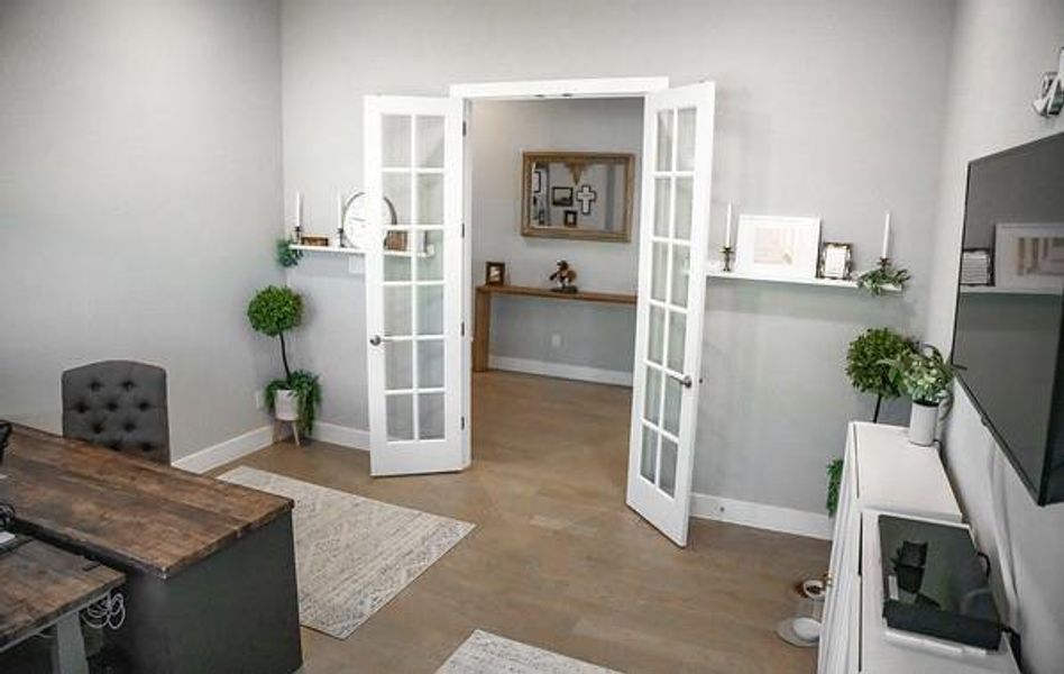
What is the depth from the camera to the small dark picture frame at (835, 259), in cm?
357.4
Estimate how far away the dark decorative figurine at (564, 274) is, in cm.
695.3
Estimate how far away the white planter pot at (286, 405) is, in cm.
488.7
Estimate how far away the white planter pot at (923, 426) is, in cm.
267.4
